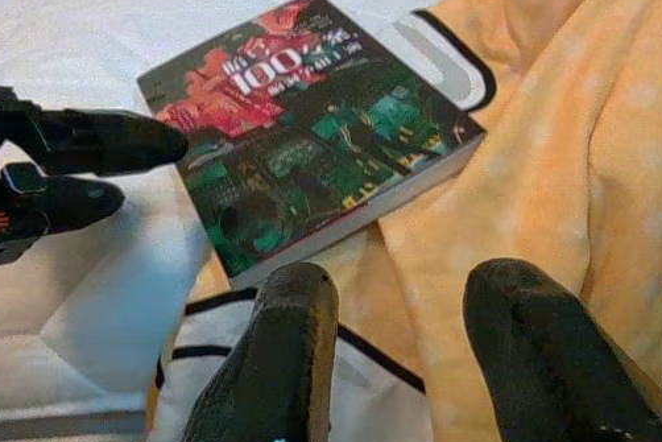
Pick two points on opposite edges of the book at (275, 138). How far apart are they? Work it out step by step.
Real size ≈ 14.3 cm
Edges: (185, 185), (413, 69)
Size in the image = sqrt((413 - 185)^2 + (185 - 69)^2) = 256 px
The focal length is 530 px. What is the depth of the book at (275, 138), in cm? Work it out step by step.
Depth = focal length * real size / size in the image = 530 * 14.3 / 256 = 29.6 cm
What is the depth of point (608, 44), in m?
0.239
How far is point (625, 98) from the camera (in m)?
0.227
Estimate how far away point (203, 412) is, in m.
0.064
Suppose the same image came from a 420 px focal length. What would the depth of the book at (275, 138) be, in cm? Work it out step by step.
Depth = focal length * real size / size in the image = 420 * 14.3 / 256 = 23.5 cm
